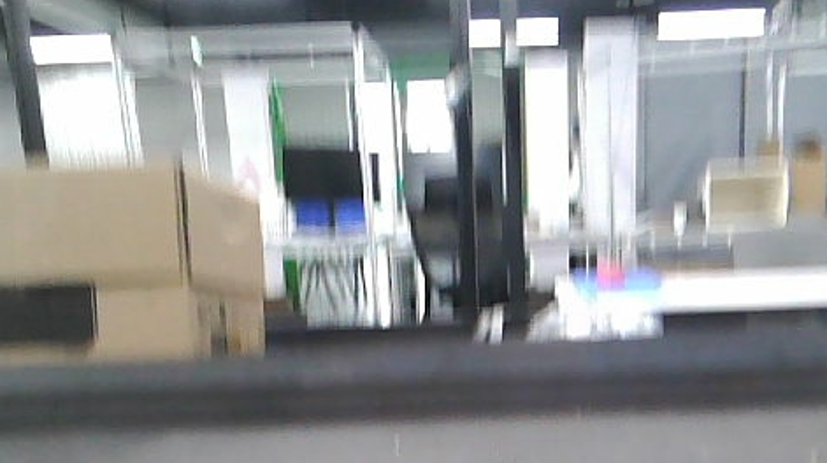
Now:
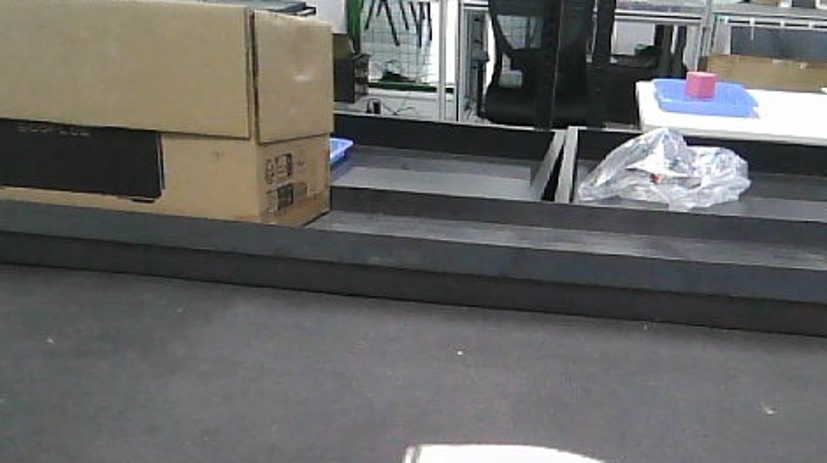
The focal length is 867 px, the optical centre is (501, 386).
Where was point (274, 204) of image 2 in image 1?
[208, 348]
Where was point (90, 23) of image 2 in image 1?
[25, 191]
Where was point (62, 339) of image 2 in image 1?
out of view
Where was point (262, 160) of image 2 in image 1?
[195, 303]
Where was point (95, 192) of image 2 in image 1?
[28, 350]
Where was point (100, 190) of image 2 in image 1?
[33, 347]
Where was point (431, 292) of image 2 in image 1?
[365, 407]
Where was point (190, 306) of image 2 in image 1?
[121, 442]
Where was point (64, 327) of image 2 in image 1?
out of view
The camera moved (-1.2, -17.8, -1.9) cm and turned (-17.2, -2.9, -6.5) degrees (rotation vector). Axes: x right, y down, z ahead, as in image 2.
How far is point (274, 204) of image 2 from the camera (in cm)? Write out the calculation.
Same point in image 1: (208, 348)
Lens distortion: small
With the camera's turn undone = (208, 348) rotated by (17.2, 2.9, 6.5) degrees = (260, 46)
Parallax in y = 46 - 204 = -158 px
Pixels from centre = 46 - 386 = -340 px
Depth = (focal length · move down - pixels from centre · move ahead) / parallax = (867 · (-17.8) - (-340) · (-1.9)) / (-158) = (-15432.6 - 646) / (-158) = -16078.6 / (-158) = 101.8 cm
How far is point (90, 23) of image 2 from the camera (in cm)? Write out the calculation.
Same point in image 1: (25, 191)
Lens distortion: small
With the camera's turn undone = (25, 191) rotated by (17.2, 2.9, 6.5) degrees = (65, -161)
Parallax in y = -161 - 23 = -184 px
Pixels from centre = -161 - 386 = -547 px
Depth = (focal length · move down - pixels from centre · move ahead) / parallax = (867 · (-17.8) - (-547) · (-1.9)) / (-184) = (-15432.6 - 1039.3) / (-184) = -16471.9 / (-184) = 89.5 cm
